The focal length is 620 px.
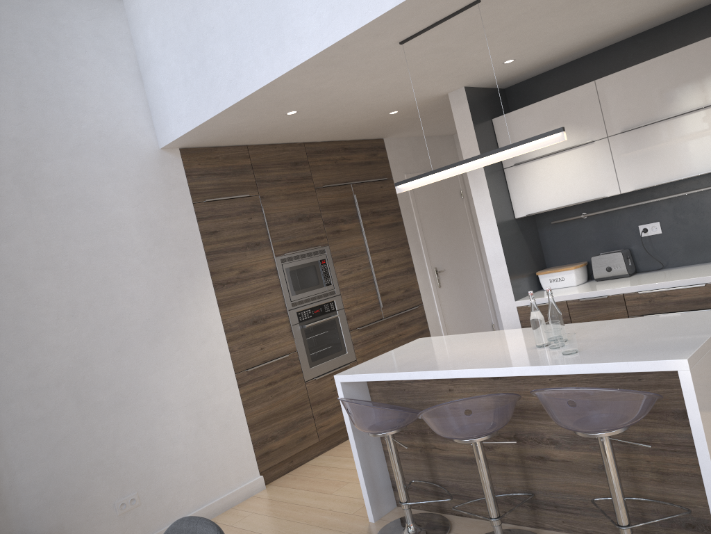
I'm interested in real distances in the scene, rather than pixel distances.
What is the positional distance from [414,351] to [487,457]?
753mm

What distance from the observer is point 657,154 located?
4.03 meters

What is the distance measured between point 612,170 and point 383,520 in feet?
9.03

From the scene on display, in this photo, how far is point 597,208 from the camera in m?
4.68

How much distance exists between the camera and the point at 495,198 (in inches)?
183

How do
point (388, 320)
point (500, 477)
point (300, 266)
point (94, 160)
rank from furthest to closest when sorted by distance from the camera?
point (300, 266)
point (388, 320)
point (94, 160)
point (500, 477)

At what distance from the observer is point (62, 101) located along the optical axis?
3.82m

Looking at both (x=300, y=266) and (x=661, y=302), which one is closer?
(x=661, y=302)

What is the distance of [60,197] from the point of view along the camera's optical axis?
3.72m

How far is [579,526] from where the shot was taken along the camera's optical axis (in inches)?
110

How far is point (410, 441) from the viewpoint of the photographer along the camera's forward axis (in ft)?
11.2

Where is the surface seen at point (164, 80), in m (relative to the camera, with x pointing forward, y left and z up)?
(4.05, 1.25, 1.23)

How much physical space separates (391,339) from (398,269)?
680 millimetres

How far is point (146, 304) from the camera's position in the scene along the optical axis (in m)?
4.01

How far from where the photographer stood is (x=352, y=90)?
3.93 meters

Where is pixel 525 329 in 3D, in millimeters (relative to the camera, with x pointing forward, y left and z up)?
(3416, -942, -349)

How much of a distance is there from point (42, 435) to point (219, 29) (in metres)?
2.52

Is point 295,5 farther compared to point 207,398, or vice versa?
point 207,398

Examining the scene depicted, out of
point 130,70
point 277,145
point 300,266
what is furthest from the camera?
point 300,266

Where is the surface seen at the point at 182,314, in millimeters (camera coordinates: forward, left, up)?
(4175, 1170, -323)

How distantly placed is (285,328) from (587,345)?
259 centimetres

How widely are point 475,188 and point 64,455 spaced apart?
3.29 metres

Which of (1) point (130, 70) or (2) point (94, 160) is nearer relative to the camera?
(2) point (94, 160)
